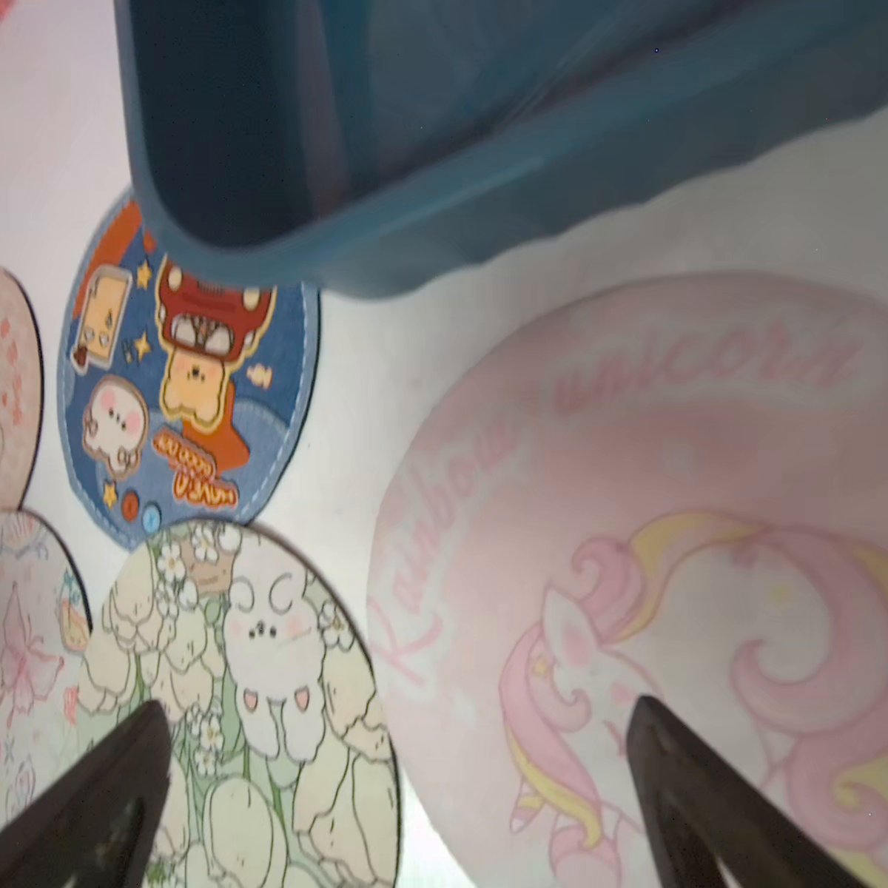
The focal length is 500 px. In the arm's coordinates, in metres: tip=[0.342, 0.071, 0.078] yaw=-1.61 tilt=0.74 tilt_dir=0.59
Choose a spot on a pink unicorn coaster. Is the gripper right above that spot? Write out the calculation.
Pink unicorn coaster: pixel (755, 536)
Going straight down, the gripper lands at: (507, 642)
Offset right in the image ≈ 0.065 m
Offset up in the image ≈ 0.033 m
Image right, in the arm's axes = (cos(yaw), sin(yaw)) = (cos(-1.61), sin(-1.61)) = (-0.039, -0.999)
Image up, in the arm's axes = (-sin(yaw), cos(yaw)) = (0.999, -0.039)
Move = offset right × image right + offset up × image up = 0.065 × (-0.039, -0.999) + 0.033 × (0.999, -0.039) = (0.030, -0.066) m
Goal = tip + move = (0.342, 0.071) + (0.030, -0.066) = (0.372, 0.005) m
Distance to move = √(0.030² + (-0.066)²) = 0.072 m
Lined up (within 0.02 m)? 0.072 ≥ 0.02, so no
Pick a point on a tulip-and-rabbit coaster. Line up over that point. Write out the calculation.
Tulip-and-rabbit coaster: pixel (238, 667)
Going straight down, the gripper lands at: (507, 642)
Offset right in the image ≈ -0.114 m
Offset up in the image ≈ -0.024 m
Image right, in the arm's axes = (cos(yaw), sin(yaw)) = (cos(-1.61), sin(-1.61)) = (-0.039, -0.999)
Image up, in the arm's axes = (-sin(yaw), cos(yaw)) = (0.999, -0.039)
Move = offset right × image right + offset up × image up = -0.114 × (-0.039, -0.999) + (-0.024) × (0.999, -0.039) = (-0.020, 0.115) m
Goal = tip + move = (0.342, 0.071) + (-0.020, 0.115) = (0.322, 0.186) m
Distance to move = √((-0.020)² + 0.115²) = 0.117 m
Lined up before moving (within 0.02 m)? 0.117 ≥ 0.02, so no
